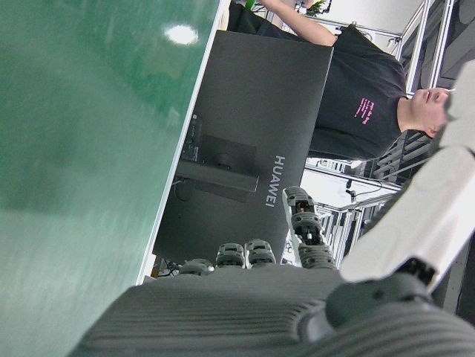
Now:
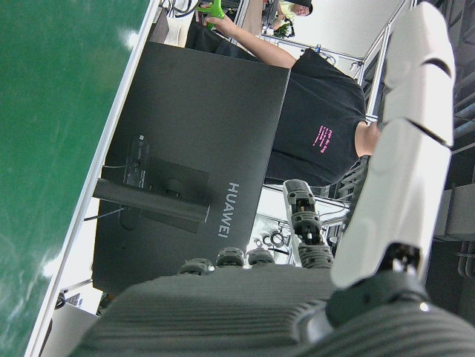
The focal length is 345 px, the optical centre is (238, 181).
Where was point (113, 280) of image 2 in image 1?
[170, 246]
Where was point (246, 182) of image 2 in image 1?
[291, 155]
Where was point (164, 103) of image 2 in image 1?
[214, 84]
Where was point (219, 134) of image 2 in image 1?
[265, 111]
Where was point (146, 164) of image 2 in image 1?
[199, 141]
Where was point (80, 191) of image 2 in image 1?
[171, 152]
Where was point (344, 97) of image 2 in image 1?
[382, 74]
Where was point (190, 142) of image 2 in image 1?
[238, 119]
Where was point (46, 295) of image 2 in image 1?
[149, 233]
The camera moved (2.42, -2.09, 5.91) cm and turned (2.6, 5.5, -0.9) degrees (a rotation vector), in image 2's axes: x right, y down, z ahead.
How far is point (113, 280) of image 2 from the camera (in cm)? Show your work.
Same point in image 1: (170, 246)
Lens distortion: small
Without the rotation = (170, 246) rotated by (-2.6, -5.5, 0.9) degrees = (133, 263)
Shift in x = 133 − 113 = 20 px
Pixels from centre = 133 − 238 = -105 px
Depth = (focal length × move right − pixels from centre × move ahead) ÷ shift = (345 × 2.42 − (-105) × 5.91) ÷ 20 = (834.9 − (-620.55)) ÷ 20 = 1455.45 ÷ 20 = 72.8 cm
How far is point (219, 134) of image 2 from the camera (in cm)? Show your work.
Same point in image 1: (265, 111)
Lens distortion: small
Without the rotation = (265, 111) rotated by (-2.6, -5.5, 0.9) degrees = (233, 128)
Shift in x = 233 − 219 = 14 px
Pixels from centre = 233 − 238 = -5 px
Depth = (focal length × move right − pixels from centre × move ahead) ÷ shift = (345 × 2.42 − (-5) × 5.91) ÷ 14 = (834.9 − (-29.55)) ÷ 14 = 864.45 ÷ 14 = 61.7 cm
